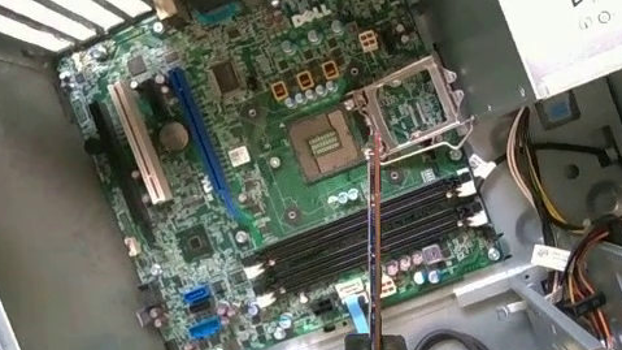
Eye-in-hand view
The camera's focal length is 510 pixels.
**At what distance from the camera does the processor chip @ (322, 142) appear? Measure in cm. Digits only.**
34.9

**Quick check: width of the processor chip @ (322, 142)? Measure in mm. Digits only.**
41

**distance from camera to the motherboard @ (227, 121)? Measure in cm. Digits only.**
35.4

